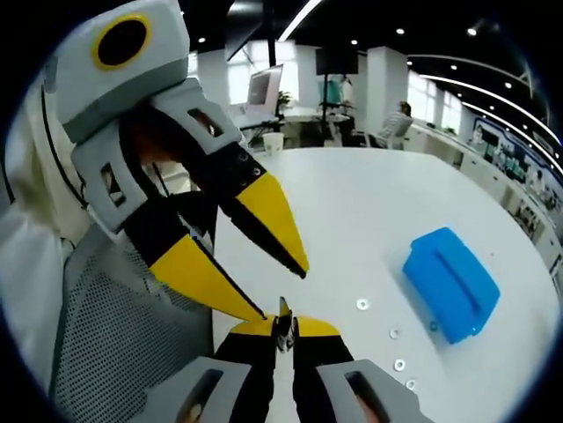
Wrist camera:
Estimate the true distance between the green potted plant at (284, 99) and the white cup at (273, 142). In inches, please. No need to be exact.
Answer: 111 inches
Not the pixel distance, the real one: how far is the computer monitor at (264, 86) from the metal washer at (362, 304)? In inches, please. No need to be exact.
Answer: 34 inches
